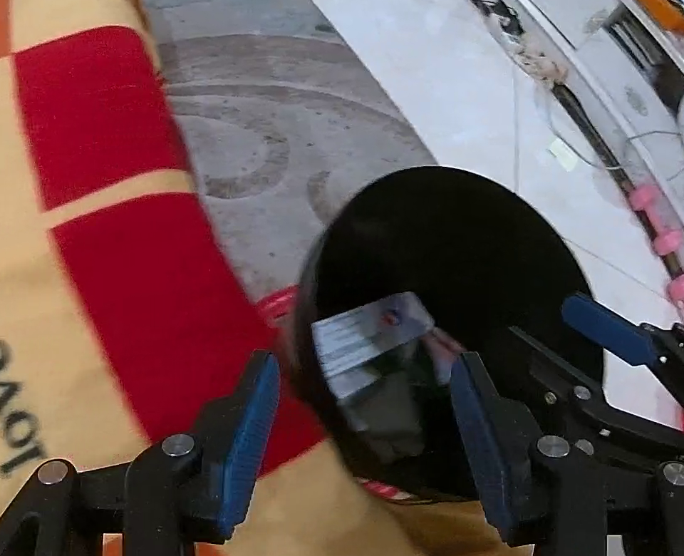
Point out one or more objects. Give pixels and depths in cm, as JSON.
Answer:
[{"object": "white box", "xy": [370, 335], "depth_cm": 35.6}, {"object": "grey rug", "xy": [262, 100], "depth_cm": 86.1}, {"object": "white TV cabinet", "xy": [605, 35], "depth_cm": 110.3}]

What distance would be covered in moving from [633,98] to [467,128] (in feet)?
2.197

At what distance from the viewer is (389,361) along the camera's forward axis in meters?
0.358

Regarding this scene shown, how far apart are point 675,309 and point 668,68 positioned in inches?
31.07

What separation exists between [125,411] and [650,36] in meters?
1.607

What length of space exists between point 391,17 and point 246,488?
1.376 metres

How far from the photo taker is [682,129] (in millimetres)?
972

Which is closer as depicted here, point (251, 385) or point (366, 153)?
point (251, 385)

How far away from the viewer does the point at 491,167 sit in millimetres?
1028

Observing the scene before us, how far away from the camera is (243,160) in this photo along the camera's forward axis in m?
0.790

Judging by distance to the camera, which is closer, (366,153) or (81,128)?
(81,128)

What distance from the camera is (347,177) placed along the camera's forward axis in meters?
0.852

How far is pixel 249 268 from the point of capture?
71.2 cm

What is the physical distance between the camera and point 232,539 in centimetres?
14.1

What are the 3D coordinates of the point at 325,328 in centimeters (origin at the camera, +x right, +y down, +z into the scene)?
(-1.3, 4.1, 35.0)

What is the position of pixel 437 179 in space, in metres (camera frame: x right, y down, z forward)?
(0.061, -0.062, 0.269)

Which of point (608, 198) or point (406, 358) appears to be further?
point (608, 198)

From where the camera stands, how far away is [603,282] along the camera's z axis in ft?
3.347
